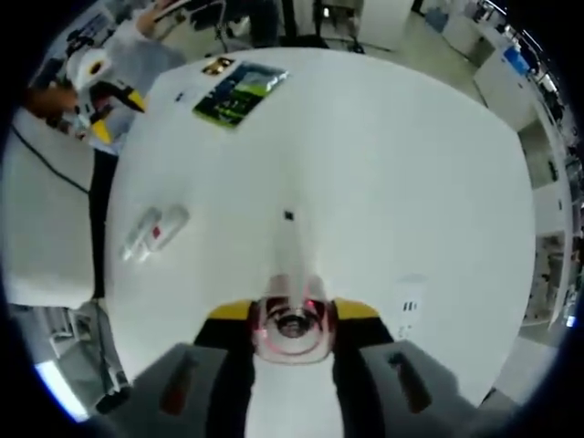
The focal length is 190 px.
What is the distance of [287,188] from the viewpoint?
0.823 ft

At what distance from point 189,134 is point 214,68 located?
0.18 m

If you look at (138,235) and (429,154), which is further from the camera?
(429,154)

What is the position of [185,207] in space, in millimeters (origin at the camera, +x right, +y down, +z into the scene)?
(-161, -14, 256)

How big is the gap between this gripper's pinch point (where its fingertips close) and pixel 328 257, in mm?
113

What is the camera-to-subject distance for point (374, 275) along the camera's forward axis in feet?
0.75

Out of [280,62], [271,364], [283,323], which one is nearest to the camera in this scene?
[283,323]

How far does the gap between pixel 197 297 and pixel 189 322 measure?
0.05 metres

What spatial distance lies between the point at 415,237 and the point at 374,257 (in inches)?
2.84

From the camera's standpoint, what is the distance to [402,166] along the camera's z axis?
24.7 centimetres

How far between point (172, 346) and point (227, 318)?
29.5 cm

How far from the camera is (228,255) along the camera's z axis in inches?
9.57

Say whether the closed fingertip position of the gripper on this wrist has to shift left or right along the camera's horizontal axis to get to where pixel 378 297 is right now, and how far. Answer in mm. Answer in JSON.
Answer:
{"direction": "right", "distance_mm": 105}

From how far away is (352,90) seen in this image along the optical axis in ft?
0.88

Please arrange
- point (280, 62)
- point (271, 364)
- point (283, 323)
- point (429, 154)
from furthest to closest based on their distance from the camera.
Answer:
point (280, 62), point (429, 154), point (271, 364), point (283, 323)

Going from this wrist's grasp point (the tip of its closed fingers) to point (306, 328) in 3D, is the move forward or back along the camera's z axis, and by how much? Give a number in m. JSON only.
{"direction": "back", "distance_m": 0.047}

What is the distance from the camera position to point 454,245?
0.740 feet

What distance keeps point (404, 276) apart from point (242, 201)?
0.25 metres

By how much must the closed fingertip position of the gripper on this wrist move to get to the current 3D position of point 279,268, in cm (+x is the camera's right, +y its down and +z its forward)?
(-2.8, 1.1, 10.9)

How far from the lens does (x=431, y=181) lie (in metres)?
0.24

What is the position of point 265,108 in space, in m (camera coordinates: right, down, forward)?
(-0.043, -0.175, 0.271)

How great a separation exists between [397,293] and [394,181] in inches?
6.31

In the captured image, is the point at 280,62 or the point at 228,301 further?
the point at 280,62

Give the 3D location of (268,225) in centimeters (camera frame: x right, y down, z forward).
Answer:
(-3.1, 1.2, 24.5)

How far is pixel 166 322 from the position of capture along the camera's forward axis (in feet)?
0.77

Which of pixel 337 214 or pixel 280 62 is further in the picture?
pixel 280 62

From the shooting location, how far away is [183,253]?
0.809ft
